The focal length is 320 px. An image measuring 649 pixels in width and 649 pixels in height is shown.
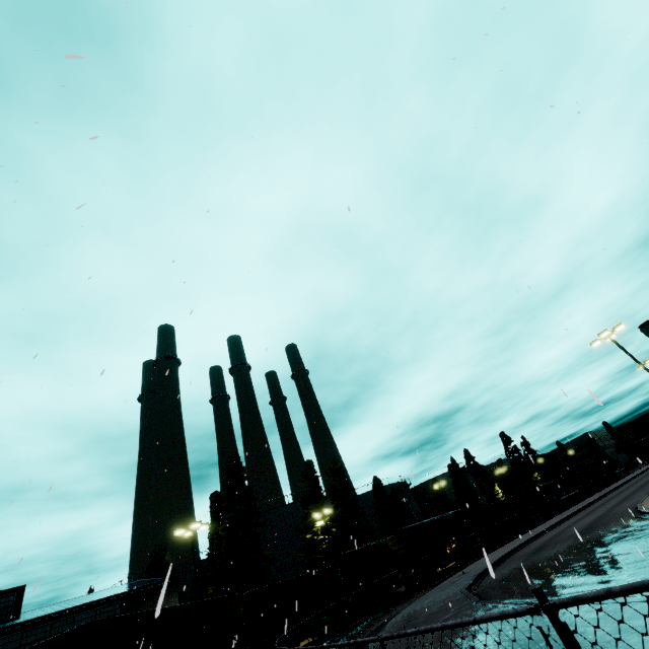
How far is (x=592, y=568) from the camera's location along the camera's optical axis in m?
13.2

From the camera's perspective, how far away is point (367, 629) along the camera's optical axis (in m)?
22.0

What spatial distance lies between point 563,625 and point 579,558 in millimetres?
20910

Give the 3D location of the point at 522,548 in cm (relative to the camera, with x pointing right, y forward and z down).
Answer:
(1823, 2984, 2056)

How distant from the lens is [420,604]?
22.0m

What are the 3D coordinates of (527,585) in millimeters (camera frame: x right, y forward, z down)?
(9565, 15266, 12284)

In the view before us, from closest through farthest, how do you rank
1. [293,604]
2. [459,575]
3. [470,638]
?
[470,638] < [293,604] < [459,575]

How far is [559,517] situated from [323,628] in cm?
3587

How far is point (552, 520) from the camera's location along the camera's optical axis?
43000mm

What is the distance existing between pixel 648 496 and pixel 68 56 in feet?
121

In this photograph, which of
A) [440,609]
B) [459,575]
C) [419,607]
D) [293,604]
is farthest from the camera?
[459,575]

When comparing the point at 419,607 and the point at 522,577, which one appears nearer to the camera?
the point at 522,577

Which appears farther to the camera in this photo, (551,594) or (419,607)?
(419,607)

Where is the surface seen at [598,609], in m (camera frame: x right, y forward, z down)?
(1.36, 1.61, 1.42)

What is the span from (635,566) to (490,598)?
25.1ft

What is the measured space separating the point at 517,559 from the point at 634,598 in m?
22.5

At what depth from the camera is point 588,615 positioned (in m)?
7.92

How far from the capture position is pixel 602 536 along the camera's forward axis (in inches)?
744

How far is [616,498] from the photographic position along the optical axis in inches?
1490

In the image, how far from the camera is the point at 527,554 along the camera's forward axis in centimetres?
2533

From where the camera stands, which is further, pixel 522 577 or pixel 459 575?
pixel 459 575

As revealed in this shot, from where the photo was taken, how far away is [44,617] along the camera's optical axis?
21.3 meters

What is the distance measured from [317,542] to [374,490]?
18.2 m
